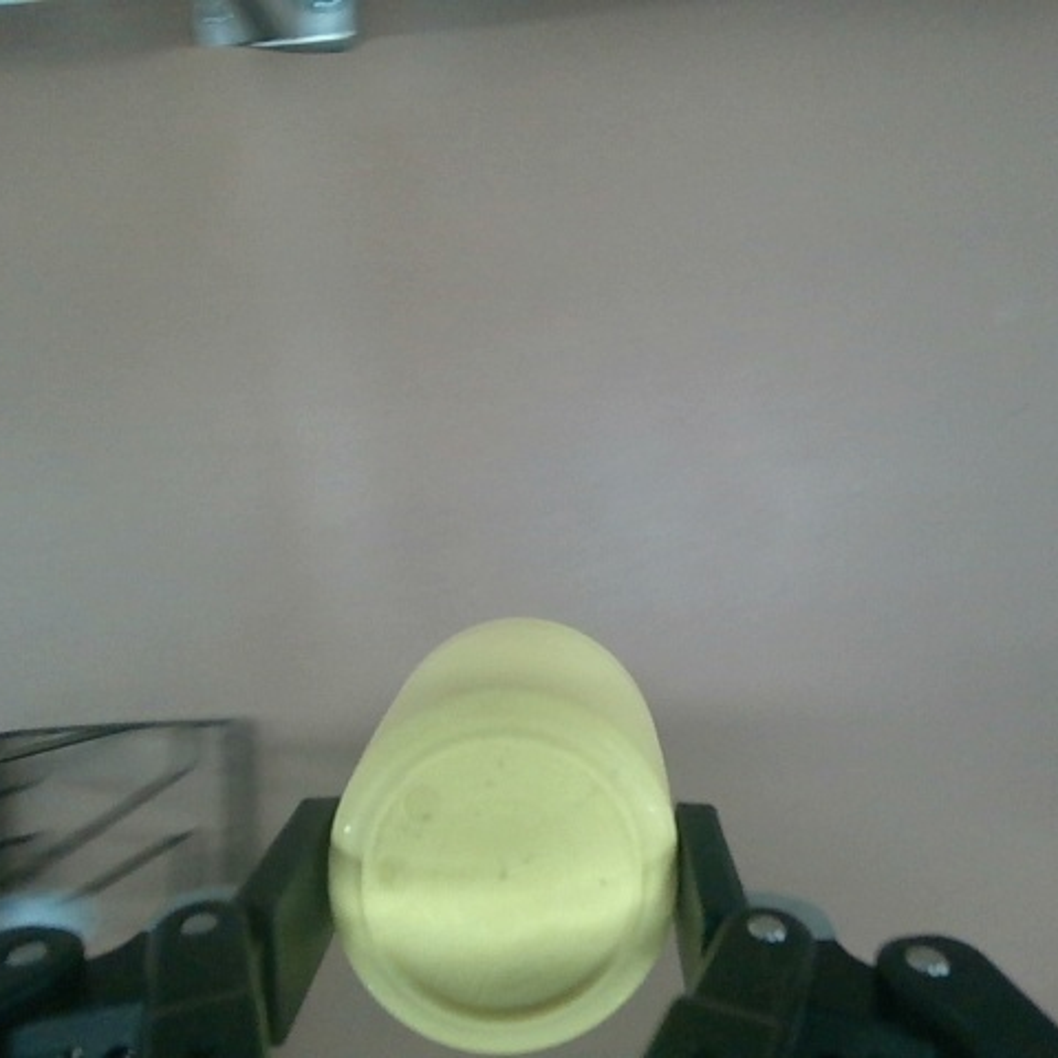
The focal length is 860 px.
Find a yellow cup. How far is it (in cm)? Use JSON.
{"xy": [503, 849], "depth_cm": 13.1}
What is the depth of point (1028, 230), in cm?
42.6
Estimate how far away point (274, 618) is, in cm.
43.1
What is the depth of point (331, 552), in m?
0.432
